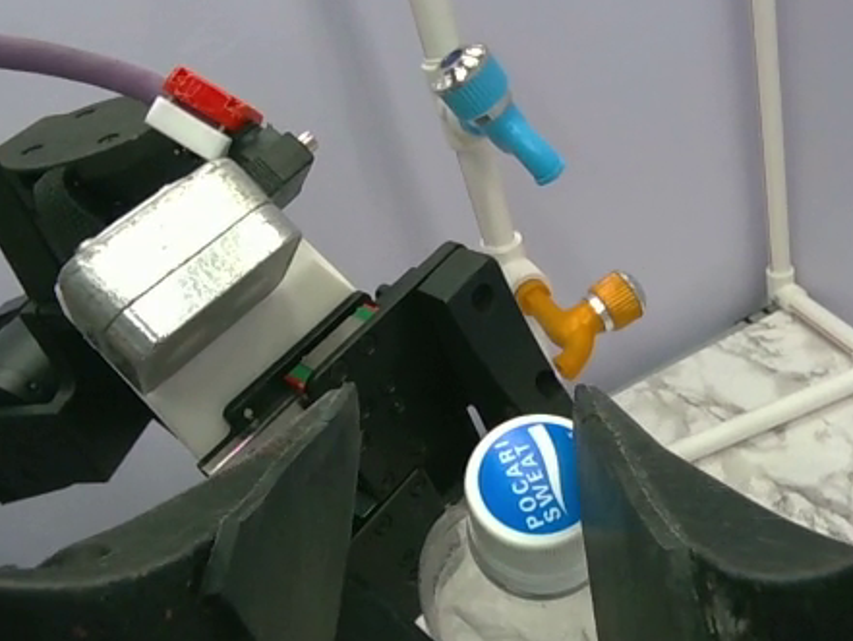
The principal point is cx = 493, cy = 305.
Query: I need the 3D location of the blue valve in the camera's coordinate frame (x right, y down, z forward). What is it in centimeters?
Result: [-1.1, -12.1, 41.0]
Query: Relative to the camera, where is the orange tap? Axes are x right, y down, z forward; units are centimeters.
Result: [8.4, -0.3, 52.7]
